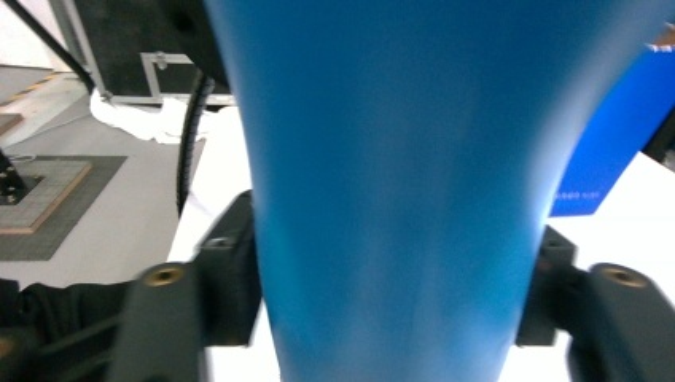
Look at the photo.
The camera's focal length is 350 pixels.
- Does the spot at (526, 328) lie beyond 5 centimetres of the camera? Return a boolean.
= true
